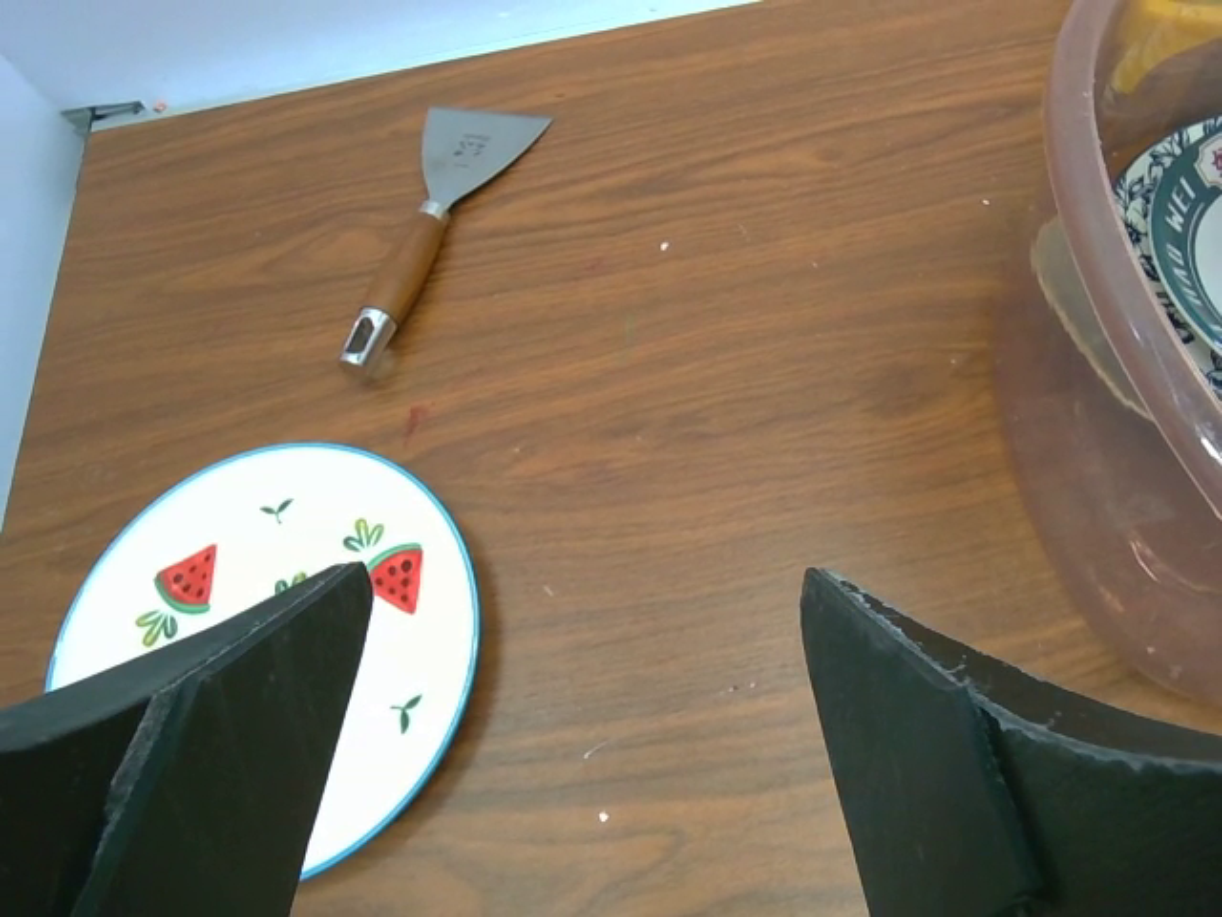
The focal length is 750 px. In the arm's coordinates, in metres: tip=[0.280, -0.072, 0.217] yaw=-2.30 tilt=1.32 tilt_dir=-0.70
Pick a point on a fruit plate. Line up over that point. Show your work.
Fruit plate: at (277, 514)
Going straight down, the gripper lands at: (653, 728)
Gap right in the picture ≈ -0.188 m
Gap up in the picture ≈ 0.103 m
Picture right, in the arm's axes = (cos(yaw), sin(yaw)) = (cos(-2.30), sin(-2.30)) = (-0.666, -0.746)
Picture up, in the arm's axes = (-sin(yaw), cos(yaw)) = (0.746, -0.666)
Move = gap right × picture right + gap up × picture up = -0.188 × (-0.666, -0.746) + 0.103 × (0.746, -0.666) = (0.202, 0.072) m
New position = tip + move = (0.280, -0.072) + (0.202, 0.072) = (0.482, 0.000) m
Distance to move = √(0.202² + 0.072²) = 0.214 m
Lined up before the move (within 0.02 m)? 0.214 ≥ 0.02, so no
